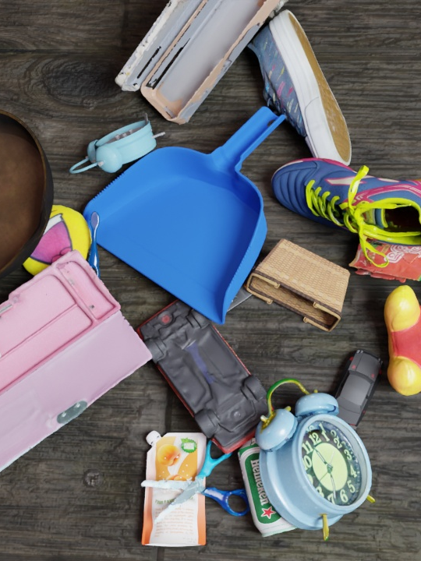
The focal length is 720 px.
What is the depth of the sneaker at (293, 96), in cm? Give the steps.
Edges: (278, 12), (349, 164)
Real span parallel to the image plane ≈ 21.6 cm
Span in the image = sqrt((349 - 278)^2 + (164 - 12)^2) = 168 px
Distance from the camera = focal length * real span / span in the image = 720 * 21.6 / 168 = 92.6 cm
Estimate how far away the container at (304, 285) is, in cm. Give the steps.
Edges: (251, 272), (341, 315)
Real span parallel to the image plane ≈ 11.6 cm
Span in the image = sqrt((341 - 251)^2 + (315 - 272)^2) = 100 px
Distance from the camera = focal length * real span / span in the image = 720 * 11.6 / 100 = 83.5 cm
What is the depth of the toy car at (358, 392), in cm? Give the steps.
Edges: (369, 353), (343, 420)
Real span parallel to the image plane ≈ 8.1 cm
Span in the image = sqrt((369 - 343)^2 + (420 - 353)^2) = 72 px
Distance from the camera = focal length * real span / span in the image = 720 * 8.1 / 72 = 81.0 cm
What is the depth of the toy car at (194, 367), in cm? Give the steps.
Edges: (160, 309), (252, 435)
Real span parallel to the image plane ≈ 17.6 cm
Span in the image = sqrt((252 - 160)^2 + (435 - 309)^2) = 156 px
Distance from the camera = focal length * real span / span in the image = 720 * 17.6 / 156 = 81.2 cm
